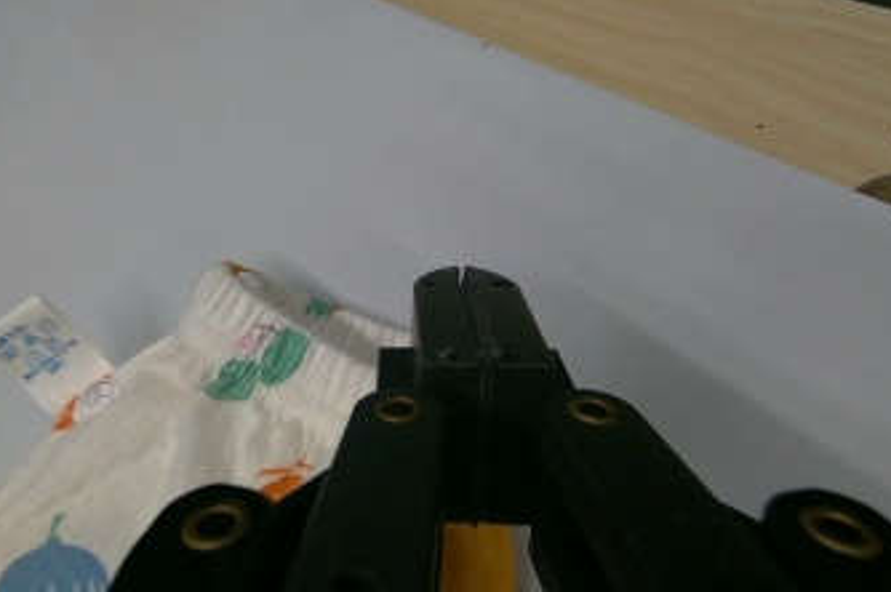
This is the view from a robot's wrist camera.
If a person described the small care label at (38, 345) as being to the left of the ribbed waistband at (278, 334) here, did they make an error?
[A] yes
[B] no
B
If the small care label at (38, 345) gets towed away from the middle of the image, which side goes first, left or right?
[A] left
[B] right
A
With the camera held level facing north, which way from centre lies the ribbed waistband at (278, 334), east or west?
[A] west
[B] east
A
